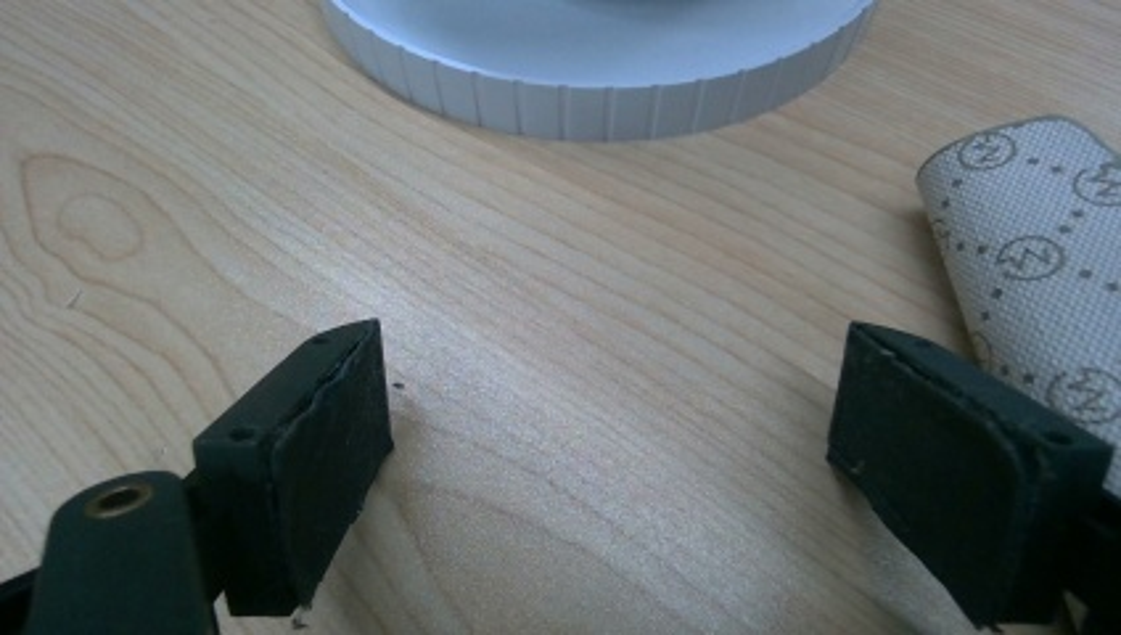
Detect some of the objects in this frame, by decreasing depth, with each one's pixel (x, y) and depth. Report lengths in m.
1. white round plastic base: [569, 70], 0.126 m
2. beige patterned fabric case: [1024, 218], 0.097 m

